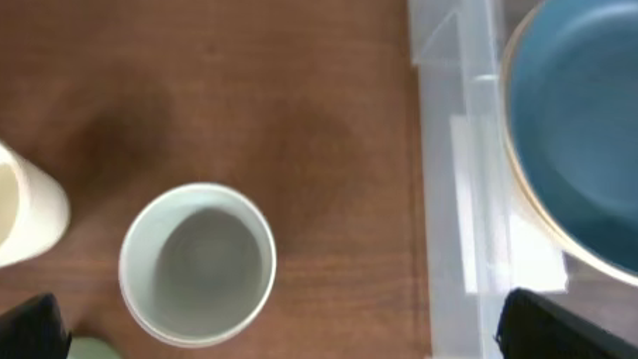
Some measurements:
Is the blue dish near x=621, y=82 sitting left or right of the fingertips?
right
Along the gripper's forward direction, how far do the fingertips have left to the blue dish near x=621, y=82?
23.2 centimetres
